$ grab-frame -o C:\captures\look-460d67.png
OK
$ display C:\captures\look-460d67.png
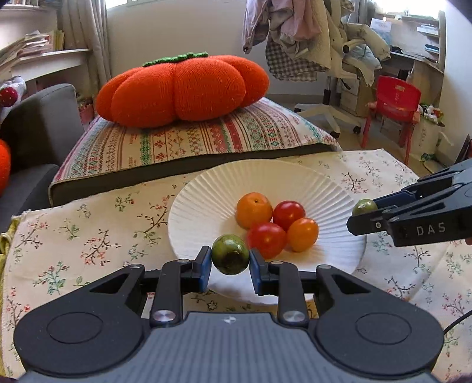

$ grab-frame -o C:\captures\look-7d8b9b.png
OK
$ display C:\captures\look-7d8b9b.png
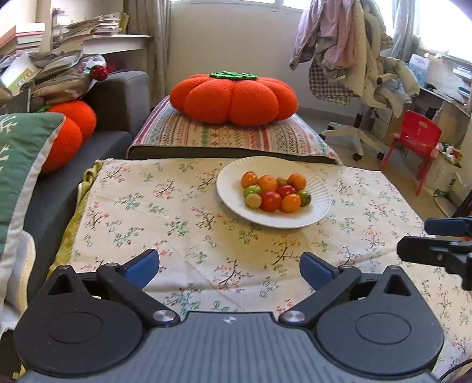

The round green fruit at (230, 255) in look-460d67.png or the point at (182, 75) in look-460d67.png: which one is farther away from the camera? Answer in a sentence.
Of the two, the round green fruit at (230, 255) in look-460d67.png and the point at (182, 75) in look-460d67.png, the farther is the point at (182, 75) in look-460d67.png.
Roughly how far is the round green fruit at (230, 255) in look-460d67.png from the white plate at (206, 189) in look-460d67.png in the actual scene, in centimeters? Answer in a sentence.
From the round green fruit at (230, 255) in look-460d67.png to the white plate at (206, 189) in look-460d67.png it is 14.2 cm.
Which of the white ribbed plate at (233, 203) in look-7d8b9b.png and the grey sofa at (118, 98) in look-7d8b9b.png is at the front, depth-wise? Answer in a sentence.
Comparing the white ribbed plate at (233, 203) in look-7d8b9b.png and the grey sofa at (118, 98) in look-7d8b9b.png, the smaller distance from the camera belongs to the white ribbed plate.
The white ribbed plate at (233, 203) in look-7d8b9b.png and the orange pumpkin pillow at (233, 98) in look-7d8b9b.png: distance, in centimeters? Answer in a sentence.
The real-world distance between the white ribbed plate at (233, 203) in look-7d8b9b.png and the orange pumpkin pillow at (233, 98) in look-7d8b9b.png is approximately 27.6 cm.
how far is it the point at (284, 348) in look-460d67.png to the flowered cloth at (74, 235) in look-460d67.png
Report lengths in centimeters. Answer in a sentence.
As the crow flies, the point at (284, 348) in look-460d67.png to the flowered cloth at (74, 235) in look-460d67.png is 28.8 cm.
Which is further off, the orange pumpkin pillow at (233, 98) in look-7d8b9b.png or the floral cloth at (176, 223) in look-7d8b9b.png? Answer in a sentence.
From the camera's viewpoint, the farther of the orange pumpkin pillow at (233, 98) in look-7d8b9b.png and the floral cloth at (176, 223) in look-7d8b9b.png is the orange pumpkin pillow.
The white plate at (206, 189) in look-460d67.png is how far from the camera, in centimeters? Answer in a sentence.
The estimated depth of the white plate at (206, 189) in look-460d67.png from the camera is 27.0 cm.
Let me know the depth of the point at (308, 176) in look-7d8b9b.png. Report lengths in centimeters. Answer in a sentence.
The point at (308, 176) in look-7d8b9b.png appears at a camera distance of 43.6 cm.
